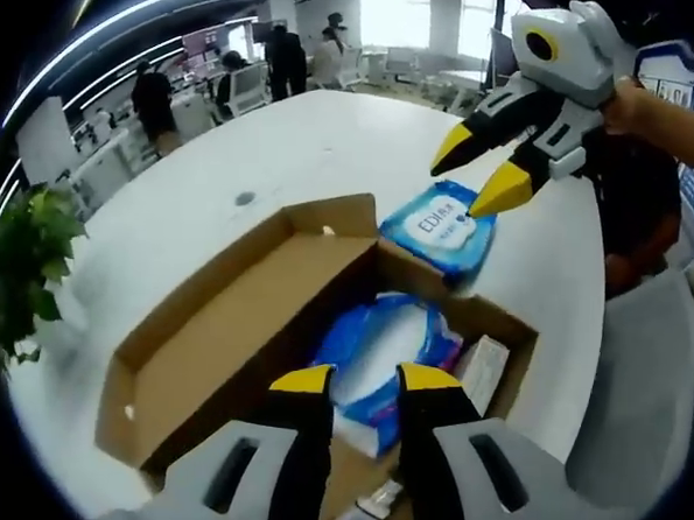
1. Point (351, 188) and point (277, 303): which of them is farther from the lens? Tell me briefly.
Farther: point (351, 188)
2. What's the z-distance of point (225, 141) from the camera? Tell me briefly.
Depth: 0.615 metres.
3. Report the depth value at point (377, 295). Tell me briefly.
Its depth is about 0.220 metres.
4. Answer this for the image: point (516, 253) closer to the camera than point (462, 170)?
yes
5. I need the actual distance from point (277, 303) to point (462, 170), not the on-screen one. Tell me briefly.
Roughly 0.424 metres in a straight line.
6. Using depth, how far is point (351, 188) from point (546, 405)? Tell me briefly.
Straight line: 0.415 metres.
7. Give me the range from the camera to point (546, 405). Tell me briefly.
Looks like 0.159 metres.
